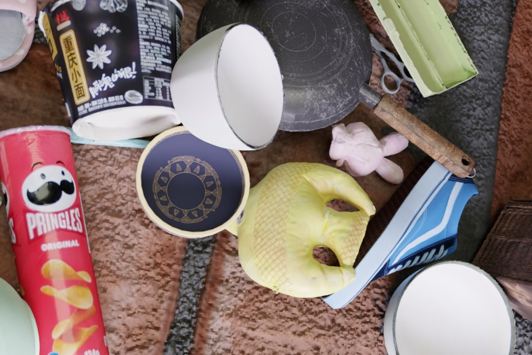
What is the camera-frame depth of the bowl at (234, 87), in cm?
58.7
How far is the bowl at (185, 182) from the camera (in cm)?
64.1
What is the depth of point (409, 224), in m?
0.662
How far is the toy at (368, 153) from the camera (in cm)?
72.3
